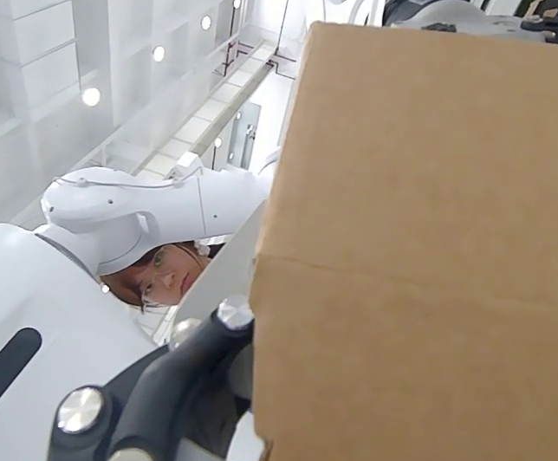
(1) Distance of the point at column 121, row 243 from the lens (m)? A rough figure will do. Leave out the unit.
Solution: 0.54
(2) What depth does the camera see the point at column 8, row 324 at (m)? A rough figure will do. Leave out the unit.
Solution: 0.35
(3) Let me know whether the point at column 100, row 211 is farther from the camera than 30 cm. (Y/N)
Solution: Y
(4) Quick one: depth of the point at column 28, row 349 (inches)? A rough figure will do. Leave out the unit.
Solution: 14
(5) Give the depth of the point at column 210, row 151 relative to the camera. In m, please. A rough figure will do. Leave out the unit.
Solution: 6.00
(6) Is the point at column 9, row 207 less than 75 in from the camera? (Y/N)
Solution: N
